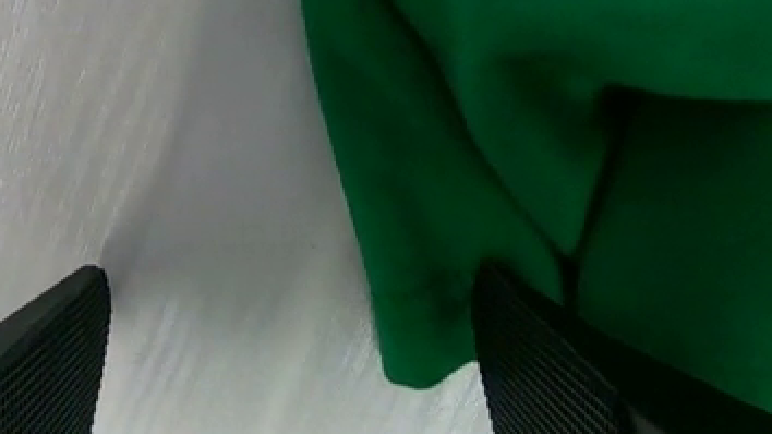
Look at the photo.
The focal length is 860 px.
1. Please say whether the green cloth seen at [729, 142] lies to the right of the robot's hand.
Yes.
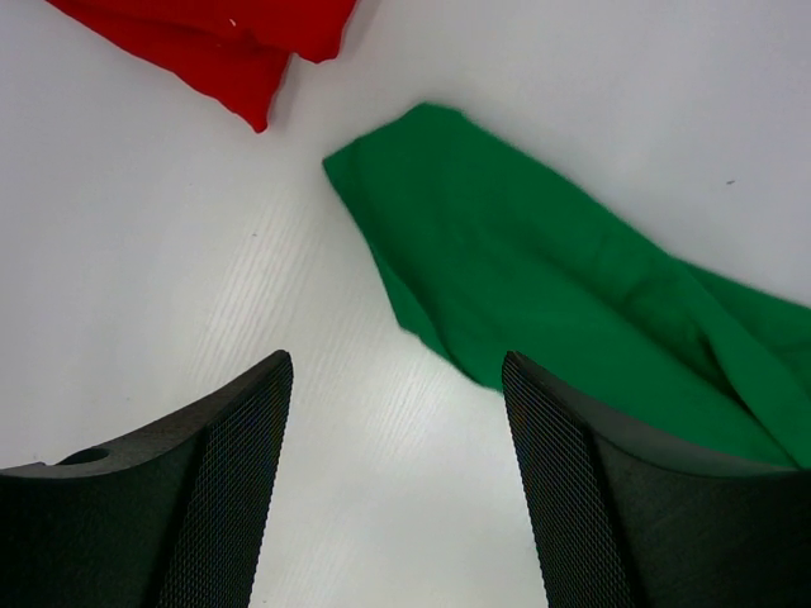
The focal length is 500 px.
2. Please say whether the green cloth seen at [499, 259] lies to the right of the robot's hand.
Yes.
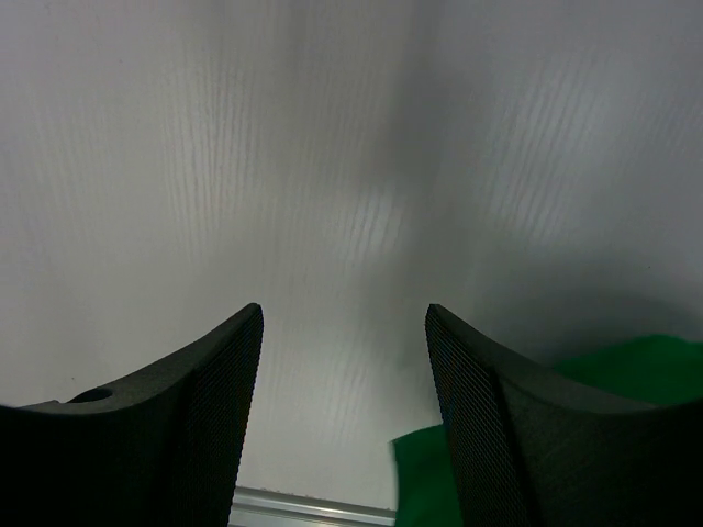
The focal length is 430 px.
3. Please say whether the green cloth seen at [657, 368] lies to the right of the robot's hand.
Yes.
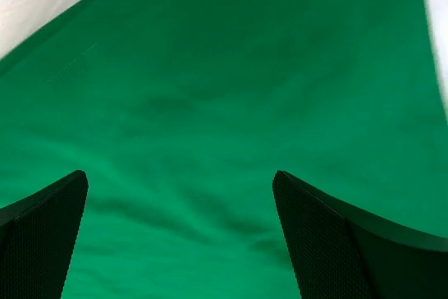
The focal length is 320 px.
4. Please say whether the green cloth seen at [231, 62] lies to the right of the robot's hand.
Yes.
